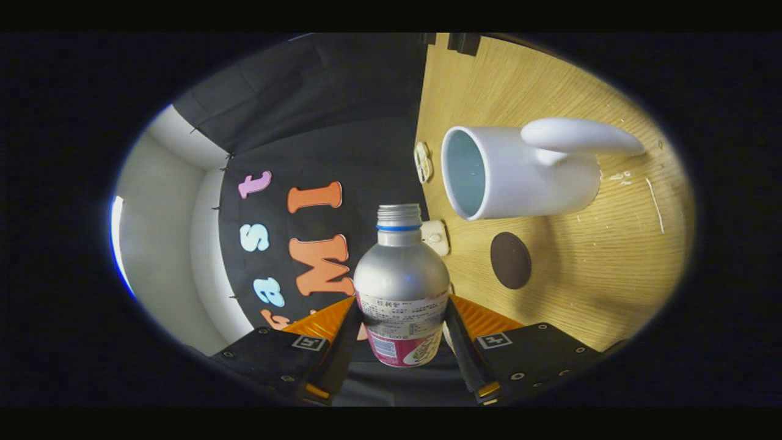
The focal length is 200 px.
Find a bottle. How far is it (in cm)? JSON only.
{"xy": [400, 280], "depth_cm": 10.3}
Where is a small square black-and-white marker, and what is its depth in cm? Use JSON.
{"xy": [492, 341], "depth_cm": 6.6}
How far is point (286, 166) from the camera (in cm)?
71.6
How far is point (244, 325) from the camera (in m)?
0.767
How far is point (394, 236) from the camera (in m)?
0.112
